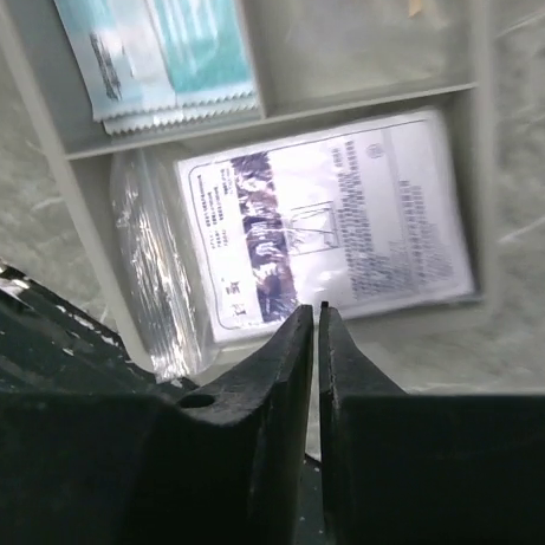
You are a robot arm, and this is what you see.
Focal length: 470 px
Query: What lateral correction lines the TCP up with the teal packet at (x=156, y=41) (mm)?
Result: Left 56mm
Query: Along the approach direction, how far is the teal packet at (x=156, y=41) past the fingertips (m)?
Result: 0.077m
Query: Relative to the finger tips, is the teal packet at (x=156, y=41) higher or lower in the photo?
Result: Higher
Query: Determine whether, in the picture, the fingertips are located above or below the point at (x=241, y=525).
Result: Above
